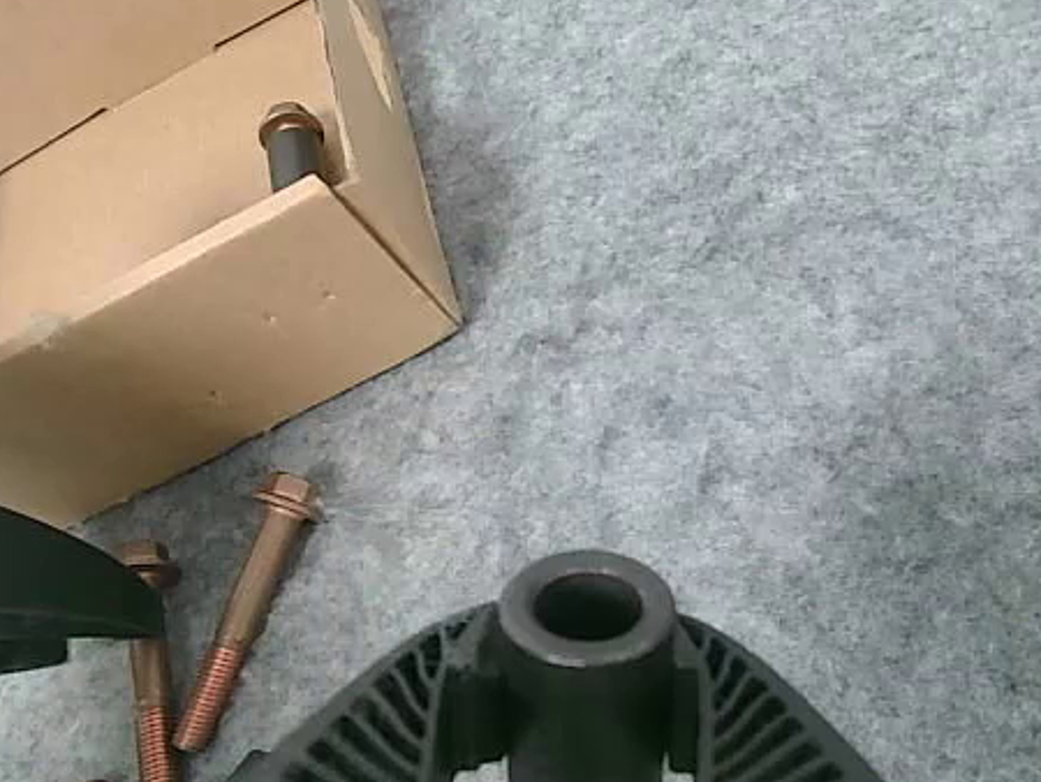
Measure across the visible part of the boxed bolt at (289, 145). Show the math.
Real size ≈ 1.8 cm
Opposite edges: (265, 149), (323, 140)
Apparent size = √((323 − 265)² + (149 − 140)²) = 59 px
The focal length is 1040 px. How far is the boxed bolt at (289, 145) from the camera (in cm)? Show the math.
Distance from the camera = focal length × real size / apparent size = 1040 × 1.8 / 59 = 31.7 cm
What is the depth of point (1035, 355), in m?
0.242
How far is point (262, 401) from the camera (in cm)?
29.6
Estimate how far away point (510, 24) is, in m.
0.352
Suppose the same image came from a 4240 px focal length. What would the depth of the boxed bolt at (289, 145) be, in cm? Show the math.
Distance from the camera = focal length × real size / apparent size = 4240 × 1.8 / 59 = 129.4 cm
